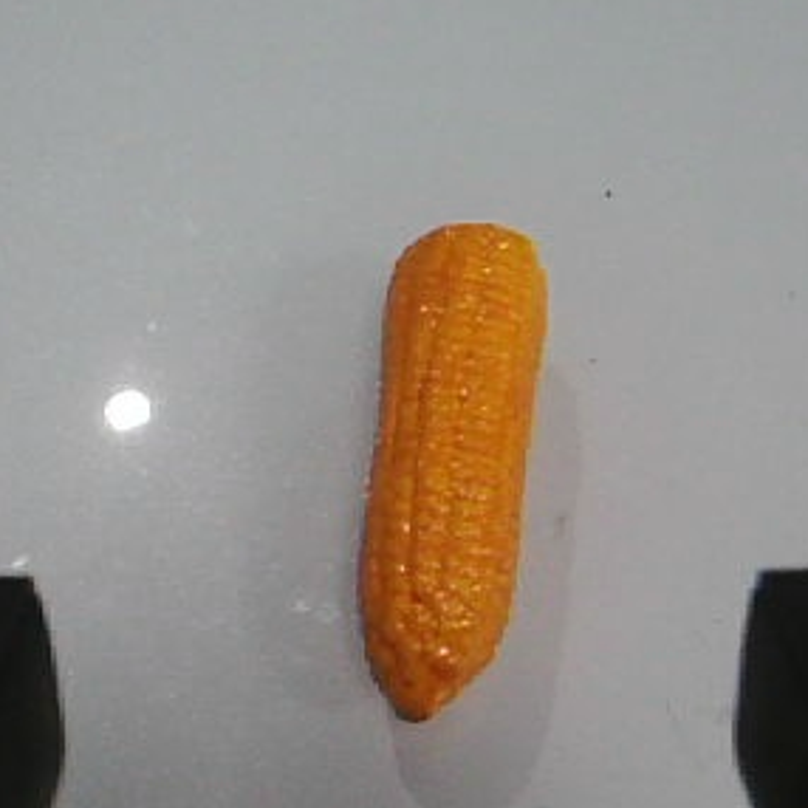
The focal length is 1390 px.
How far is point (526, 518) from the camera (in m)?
0.375
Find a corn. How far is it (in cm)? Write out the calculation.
Location: (470, 292)
Edge pixels: (427, 715), (474, 225)
Size in the image = √((474 − 427)² + (715 − 225)²) = 492 px
Actual size ≈ 12.9 cm
Distance = focal length × actual size / size in the image = 1390 × 12.9 / 492 = 36.4 cm
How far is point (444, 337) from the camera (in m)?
0.355
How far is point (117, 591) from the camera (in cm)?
36.5
